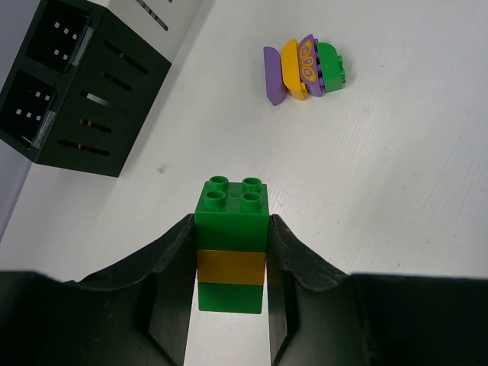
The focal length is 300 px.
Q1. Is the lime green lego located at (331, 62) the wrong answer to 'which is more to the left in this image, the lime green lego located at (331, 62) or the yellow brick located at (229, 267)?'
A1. yes

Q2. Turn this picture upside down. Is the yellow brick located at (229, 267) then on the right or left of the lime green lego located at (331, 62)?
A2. right

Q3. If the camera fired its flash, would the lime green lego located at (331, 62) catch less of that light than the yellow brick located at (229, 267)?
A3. yes

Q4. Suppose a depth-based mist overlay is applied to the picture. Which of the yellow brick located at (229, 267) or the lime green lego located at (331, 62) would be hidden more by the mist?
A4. the lime green lego

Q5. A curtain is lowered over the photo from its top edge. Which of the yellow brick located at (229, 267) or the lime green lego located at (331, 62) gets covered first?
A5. the lime green lego

